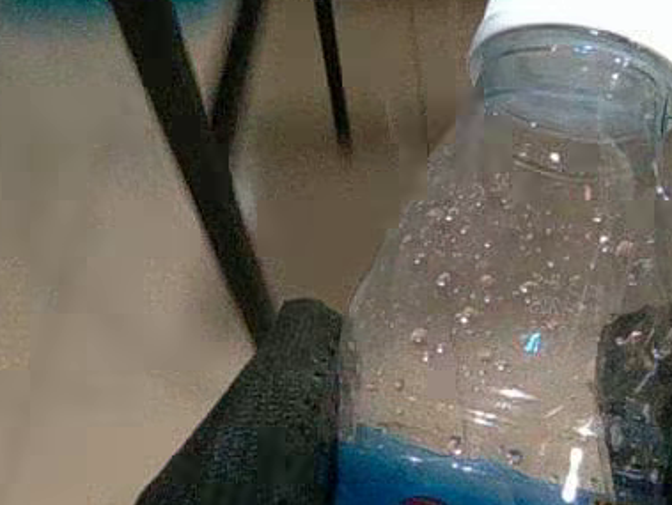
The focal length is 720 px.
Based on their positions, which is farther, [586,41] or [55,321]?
[55,321]

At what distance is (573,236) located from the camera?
7.3 cm

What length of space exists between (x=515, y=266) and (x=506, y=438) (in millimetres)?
18

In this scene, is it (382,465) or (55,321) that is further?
(55,321)

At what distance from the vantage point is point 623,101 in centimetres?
7.5

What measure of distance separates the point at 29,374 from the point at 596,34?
968mm

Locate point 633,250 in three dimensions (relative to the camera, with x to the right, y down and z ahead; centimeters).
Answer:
(3.2, 0.0, 7.3)

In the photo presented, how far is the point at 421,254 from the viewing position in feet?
0.253

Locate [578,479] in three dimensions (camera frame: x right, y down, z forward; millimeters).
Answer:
(22, 20, 62)

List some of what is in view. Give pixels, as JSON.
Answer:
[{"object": "clear plastic water bottle", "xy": [525, 394]}]

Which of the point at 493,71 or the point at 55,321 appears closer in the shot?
the point at 493,71

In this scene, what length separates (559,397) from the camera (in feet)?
0.214

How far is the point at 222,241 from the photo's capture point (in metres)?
0.517

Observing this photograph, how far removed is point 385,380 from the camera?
7.0 centimetres

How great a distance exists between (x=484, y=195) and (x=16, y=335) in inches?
39.25

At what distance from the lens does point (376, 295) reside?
0.078 meters

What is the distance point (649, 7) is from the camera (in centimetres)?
7.2

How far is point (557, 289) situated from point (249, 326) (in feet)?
1.706
